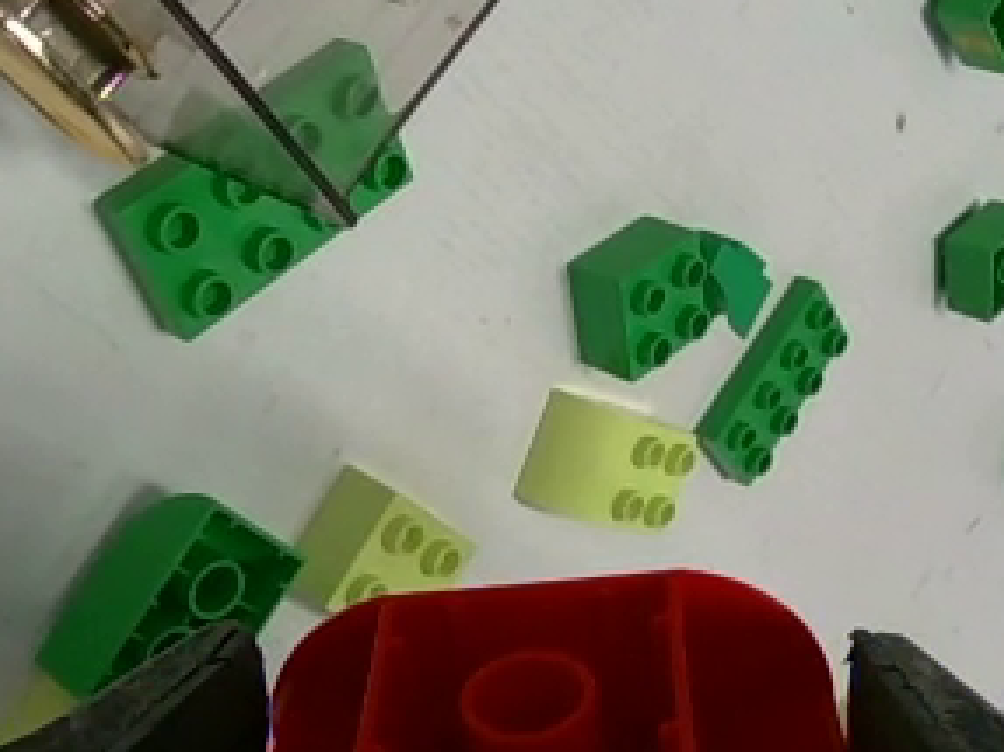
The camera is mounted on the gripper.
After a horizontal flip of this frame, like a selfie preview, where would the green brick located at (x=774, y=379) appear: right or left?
left
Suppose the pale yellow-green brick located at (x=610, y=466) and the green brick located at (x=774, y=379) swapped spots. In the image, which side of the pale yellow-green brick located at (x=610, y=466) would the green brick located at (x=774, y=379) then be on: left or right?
left
